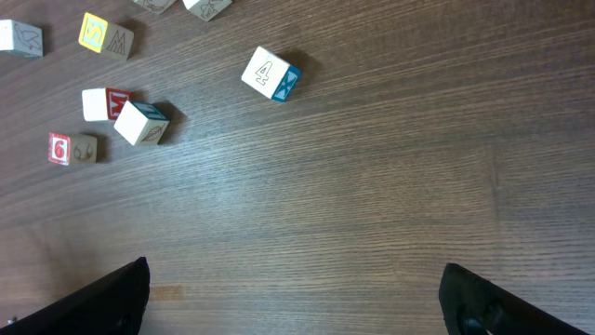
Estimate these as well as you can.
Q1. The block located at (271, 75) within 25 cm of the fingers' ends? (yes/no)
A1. Yes

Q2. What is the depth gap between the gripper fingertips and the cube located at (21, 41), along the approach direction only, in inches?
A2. Something like 10.7 in.

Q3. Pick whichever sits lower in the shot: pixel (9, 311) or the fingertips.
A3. In the shot, pixel (9, 311) appears lower than the fingertips.

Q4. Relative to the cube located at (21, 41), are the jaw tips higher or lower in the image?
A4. The jaw tips are lower in the image.

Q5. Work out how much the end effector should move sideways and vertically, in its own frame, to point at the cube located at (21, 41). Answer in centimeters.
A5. The gripper should go 29.3 cm left and 6.0 cm up.

